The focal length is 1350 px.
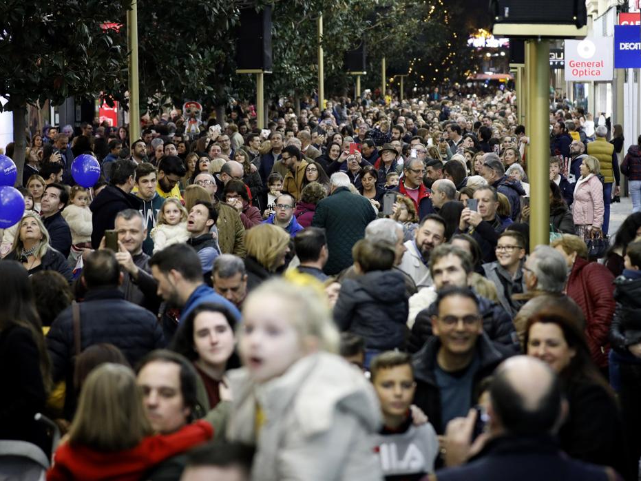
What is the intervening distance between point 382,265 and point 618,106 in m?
33.5

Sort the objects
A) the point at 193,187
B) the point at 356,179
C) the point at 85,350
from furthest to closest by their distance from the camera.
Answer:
1. the point at 356,179
2. the point at 193,187
3. the point at 85,350

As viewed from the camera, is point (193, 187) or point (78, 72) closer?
point (193, 187)

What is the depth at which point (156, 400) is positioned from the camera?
16.9ft

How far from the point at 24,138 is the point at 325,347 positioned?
1613 cm

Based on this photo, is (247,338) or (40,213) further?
(40,213)

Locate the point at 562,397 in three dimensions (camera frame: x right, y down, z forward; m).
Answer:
(0.78, 0.51, 4.36)

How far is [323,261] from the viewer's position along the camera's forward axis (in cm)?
870

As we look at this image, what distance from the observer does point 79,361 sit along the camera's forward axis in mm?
6083

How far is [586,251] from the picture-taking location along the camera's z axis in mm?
8999

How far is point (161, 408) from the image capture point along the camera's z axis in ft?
16.9

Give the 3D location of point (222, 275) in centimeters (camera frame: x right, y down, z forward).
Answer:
(-56, 20, 770)

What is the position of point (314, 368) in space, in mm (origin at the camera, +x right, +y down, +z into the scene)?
(-16, 361, 3817)

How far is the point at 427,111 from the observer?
2080 inches

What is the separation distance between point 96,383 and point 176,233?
19.0 feet

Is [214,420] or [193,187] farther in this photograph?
[193,187]

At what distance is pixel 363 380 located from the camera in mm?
3995

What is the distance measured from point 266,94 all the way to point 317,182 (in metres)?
22.8

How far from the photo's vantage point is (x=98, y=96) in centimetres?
2340

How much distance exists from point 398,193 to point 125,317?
25.0 feet

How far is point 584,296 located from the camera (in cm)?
850

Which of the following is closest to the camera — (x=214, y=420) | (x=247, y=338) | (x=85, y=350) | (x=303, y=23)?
(x=247, y=338)

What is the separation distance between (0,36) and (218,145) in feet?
14.0
